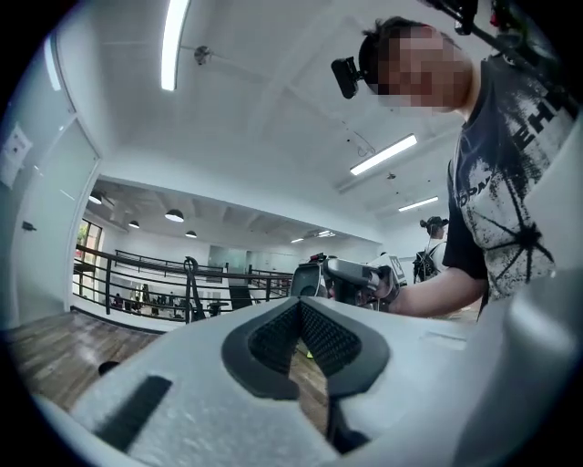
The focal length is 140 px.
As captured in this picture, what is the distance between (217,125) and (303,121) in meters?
1.703

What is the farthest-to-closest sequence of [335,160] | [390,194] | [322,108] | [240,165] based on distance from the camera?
1. [390,194]
2. [335,160]
3. [240,165]
4. [322,108]

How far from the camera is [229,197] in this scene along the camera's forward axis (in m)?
2.180

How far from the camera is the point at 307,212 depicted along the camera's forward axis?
3.002 metres

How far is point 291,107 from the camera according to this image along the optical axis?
73.45 inches

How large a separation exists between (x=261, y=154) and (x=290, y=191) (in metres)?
1.028

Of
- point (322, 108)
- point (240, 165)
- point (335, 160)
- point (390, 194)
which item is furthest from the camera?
point (390, 194)

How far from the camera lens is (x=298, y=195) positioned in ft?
9.769

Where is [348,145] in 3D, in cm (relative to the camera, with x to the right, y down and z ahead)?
(111.1, -181.2, 250.1)

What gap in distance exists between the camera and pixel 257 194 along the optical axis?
97.56 inches

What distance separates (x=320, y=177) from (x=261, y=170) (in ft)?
5.249

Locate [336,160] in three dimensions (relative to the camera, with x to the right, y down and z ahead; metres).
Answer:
(0.961, -1.655, 2.933)

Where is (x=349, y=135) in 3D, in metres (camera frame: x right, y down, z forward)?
(1.059, -1.897, 2.276)

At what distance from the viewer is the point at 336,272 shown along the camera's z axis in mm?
229

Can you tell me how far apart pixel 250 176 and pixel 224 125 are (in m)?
1.212

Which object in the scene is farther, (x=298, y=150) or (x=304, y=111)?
(x=298, y=150)

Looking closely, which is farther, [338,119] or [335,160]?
[335,160]

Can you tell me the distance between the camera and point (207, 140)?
2.119 metres

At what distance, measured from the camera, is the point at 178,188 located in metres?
1.747

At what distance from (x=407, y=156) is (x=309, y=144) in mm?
2145

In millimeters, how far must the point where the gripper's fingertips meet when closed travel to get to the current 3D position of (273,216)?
2613

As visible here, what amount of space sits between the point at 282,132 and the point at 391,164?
2454mm

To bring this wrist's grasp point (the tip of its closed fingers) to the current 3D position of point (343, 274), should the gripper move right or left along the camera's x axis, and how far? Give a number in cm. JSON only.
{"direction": "right", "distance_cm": 7.6}

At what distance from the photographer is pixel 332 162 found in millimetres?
2993

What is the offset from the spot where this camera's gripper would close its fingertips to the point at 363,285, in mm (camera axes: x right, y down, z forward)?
(115, 44, 112)

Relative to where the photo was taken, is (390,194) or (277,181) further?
(390,194)

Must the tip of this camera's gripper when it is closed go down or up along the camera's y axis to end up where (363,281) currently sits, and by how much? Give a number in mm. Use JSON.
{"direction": "down", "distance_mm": 34}
